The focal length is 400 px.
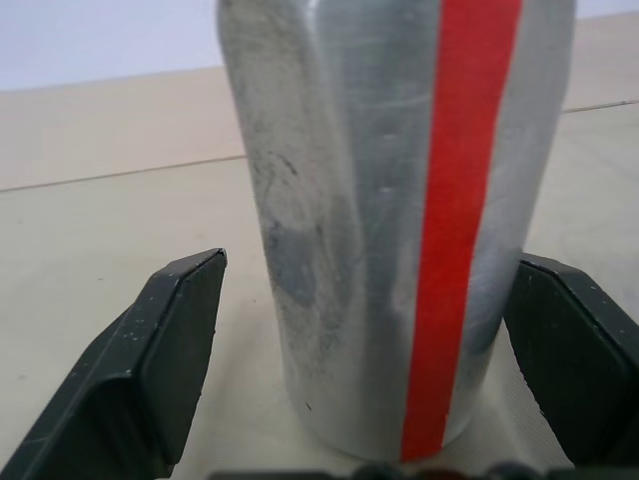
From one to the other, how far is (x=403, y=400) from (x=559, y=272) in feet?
0.12

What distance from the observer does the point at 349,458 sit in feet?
0.29

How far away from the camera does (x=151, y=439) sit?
0.06 m

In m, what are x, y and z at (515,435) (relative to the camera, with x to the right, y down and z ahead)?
(0.046, 0.045, 0.091)

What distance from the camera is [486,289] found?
0.07m

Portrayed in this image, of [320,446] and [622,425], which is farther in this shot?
[320,446]

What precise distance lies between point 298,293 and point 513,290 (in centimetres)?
4.9

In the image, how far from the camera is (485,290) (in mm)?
67

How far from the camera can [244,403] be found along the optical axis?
0.322ft

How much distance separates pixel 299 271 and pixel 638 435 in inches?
2.25

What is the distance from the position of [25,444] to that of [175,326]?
2.5 cm

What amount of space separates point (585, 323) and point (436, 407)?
0.097 feet

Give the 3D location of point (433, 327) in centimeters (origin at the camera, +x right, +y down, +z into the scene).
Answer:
(1.8, 1.4, 6.3)

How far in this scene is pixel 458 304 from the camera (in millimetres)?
63

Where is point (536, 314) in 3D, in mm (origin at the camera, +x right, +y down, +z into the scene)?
(42, 14, 76)

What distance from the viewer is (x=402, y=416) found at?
73 mm

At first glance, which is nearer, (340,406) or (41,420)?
(41,420)

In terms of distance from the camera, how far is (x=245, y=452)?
9.0cm

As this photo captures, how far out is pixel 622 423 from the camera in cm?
5.9

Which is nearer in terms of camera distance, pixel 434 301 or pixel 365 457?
pixel 434 301
